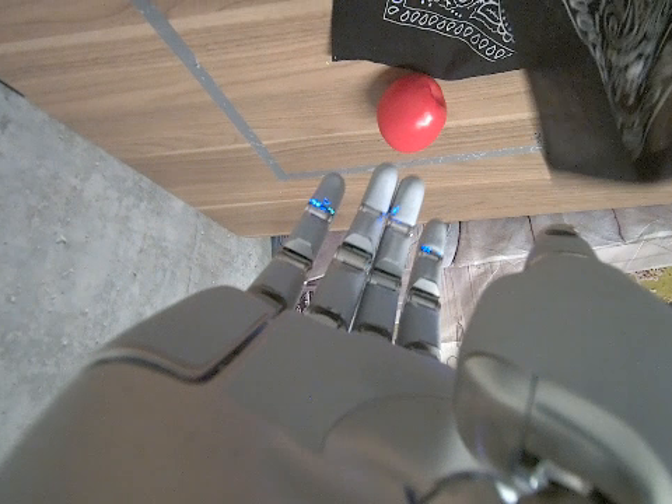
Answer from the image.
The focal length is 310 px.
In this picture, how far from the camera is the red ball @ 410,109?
32.9cm
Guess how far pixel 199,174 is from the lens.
57.7cm
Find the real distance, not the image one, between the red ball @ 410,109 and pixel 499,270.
49.2cm
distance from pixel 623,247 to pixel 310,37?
73.7cm
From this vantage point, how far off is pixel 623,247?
59.7cm
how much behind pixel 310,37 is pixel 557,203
29.3cm
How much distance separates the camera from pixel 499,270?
67.4cm
